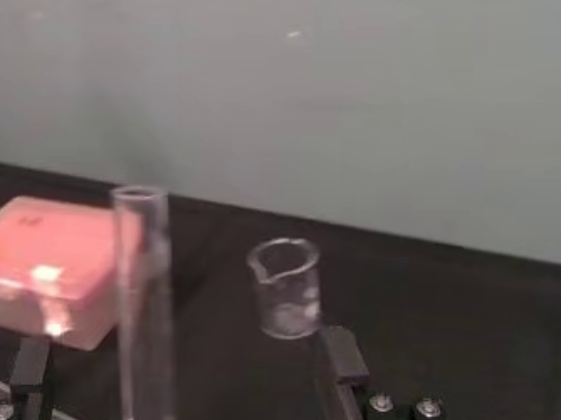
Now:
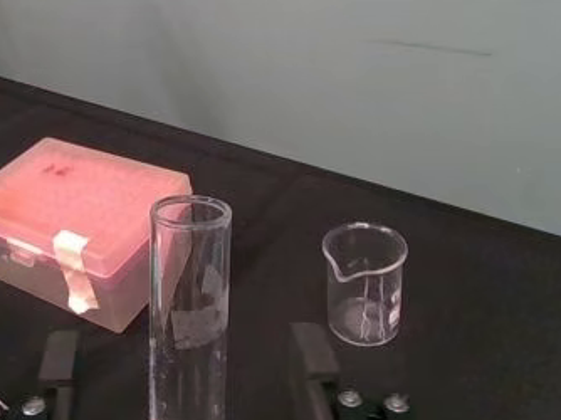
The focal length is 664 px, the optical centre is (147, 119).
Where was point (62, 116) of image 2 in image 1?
[25, 184]
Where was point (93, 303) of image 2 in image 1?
[67, 325]
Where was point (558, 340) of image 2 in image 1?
[437, 317]
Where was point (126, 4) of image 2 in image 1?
[75, 86]
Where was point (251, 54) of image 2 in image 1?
[190, 123]
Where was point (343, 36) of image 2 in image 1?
[267, 101]
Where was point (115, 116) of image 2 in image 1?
[73, 181]
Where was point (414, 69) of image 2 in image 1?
[329, 126]
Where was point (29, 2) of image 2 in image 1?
out of view
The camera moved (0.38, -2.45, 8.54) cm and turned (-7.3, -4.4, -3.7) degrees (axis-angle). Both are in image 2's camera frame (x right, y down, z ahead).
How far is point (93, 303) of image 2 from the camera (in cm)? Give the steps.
In image 1: (67, 325)
Lens distortion: small
Corrected for the turn = (67, 325) rotated by (7.3, 4.4, 3.7) degrees = (110, 231)
Parallax in y = 231 - 303 = -72 px
Pixels from centre = 231 - 119 = 112 px
Depth = (focal length * move down - pixels from centre * move ahead) / parallax = (664 * (-2.45) - 112 * 8.54) / (-72) = (-1626.8 - 956.48) / (-72) = -2583.28 / (-72) = 35.9 cm
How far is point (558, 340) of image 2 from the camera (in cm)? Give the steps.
In image 1: (437, 317)
Lens distortion: small
Corrected for the turn = (437, 317) rotated by (7.3, 4.4, 3.7) degrees = (479, 253)
Parallax in y = 253 - 340 = -87 px
Pixels from centre = 253 - 119 = 134 px
Depth = (focal length * move down - pixels from centre * move ahead) / parallax = (664 * (-2.45) - 134 * 8.54) / (-87) = (-1626.8 - 1144.36) / (-87) = -2771.16 / (-87) = 31.9 cm
